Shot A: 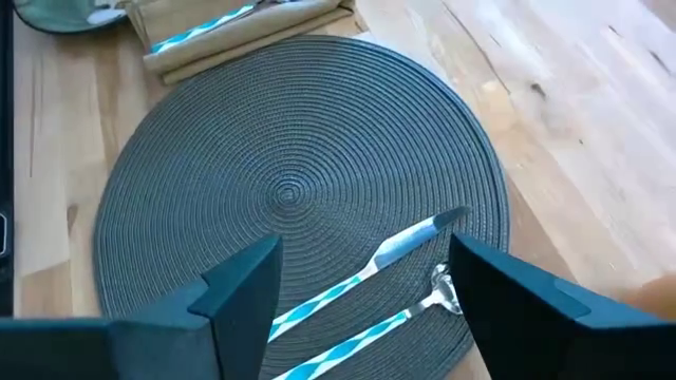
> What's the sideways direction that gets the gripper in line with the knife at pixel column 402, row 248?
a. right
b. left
a
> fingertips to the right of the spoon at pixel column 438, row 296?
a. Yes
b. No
b
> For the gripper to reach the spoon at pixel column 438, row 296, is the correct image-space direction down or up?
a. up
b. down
b
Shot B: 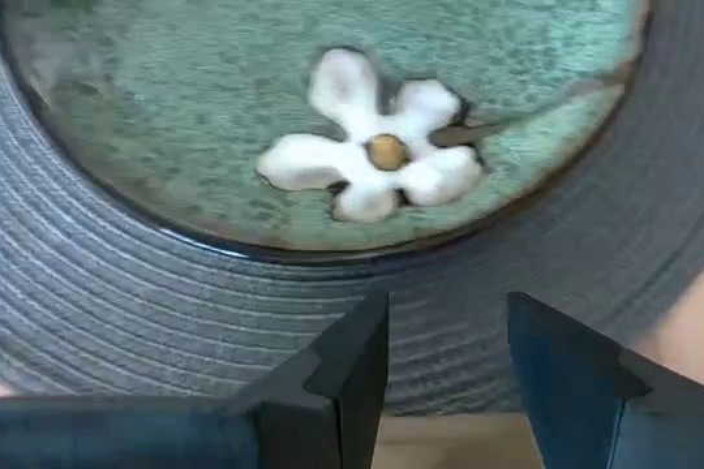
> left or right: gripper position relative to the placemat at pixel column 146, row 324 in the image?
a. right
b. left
a
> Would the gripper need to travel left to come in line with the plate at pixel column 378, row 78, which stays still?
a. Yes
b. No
a
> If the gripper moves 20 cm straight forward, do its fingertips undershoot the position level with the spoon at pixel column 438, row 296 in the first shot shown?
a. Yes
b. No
b
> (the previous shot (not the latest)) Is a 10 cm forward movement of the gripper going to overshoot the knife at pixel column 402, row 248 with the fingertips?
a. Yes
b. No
b
